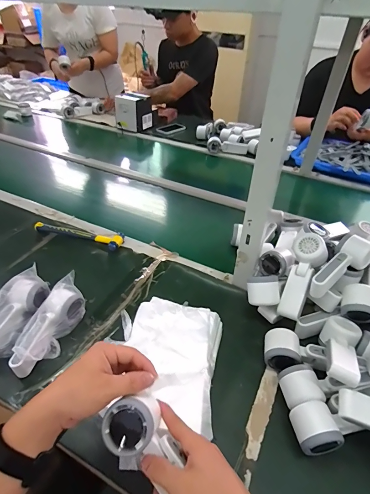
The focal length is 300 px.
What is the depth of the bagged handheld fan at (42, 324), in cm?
55.1
